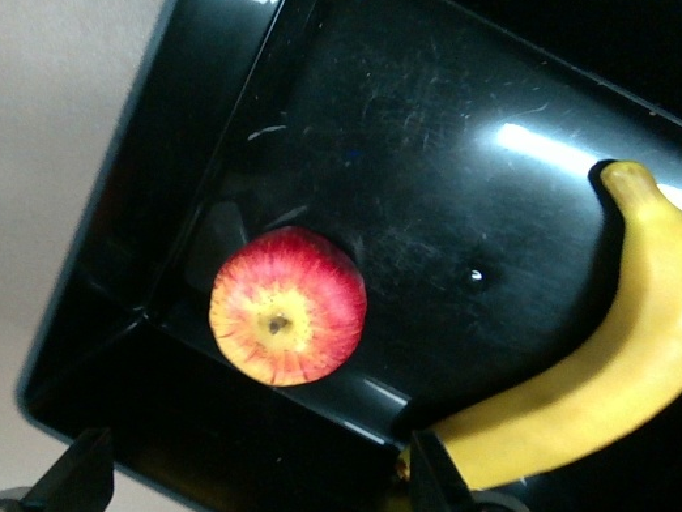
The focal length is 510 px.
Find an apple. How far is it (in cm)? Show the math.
Pixel: (289, 303)
Edge pixels: (234, 254), (343, 363)
Span in the image = √((343 - 234)² + (363 - 254)²) = 154 px
Physical span ≈ 6.6 cm
Depth = focal length · physical span / span in the image = 510 · 6.6 / 154 = 21.9 cm
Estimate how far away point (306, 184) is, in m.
0.264
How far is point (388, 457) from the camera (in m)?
0.289
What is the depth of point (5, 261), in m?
0.300
